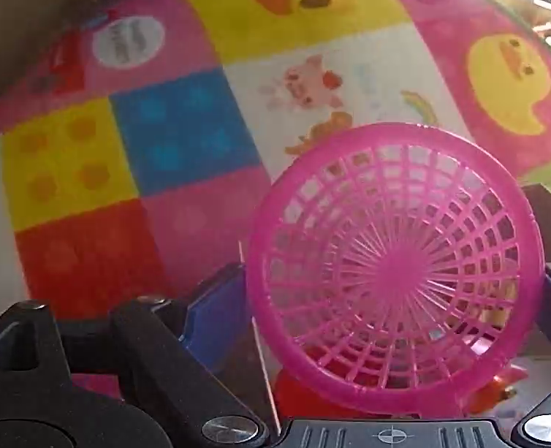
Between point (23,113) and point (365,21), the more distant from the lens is point (365,21).
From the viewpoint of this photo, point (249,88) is 44.3 centimetres away.
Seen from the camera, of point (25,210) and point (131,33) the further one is point (131,33).
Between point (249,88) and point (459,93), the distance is 20.0 centimetres.
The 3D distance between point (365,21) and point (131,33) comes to 22.1 centimetres.
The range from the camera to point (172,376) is 8.1 centimetres.
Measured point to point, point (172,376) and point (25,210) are 32.9 centimetres apart.
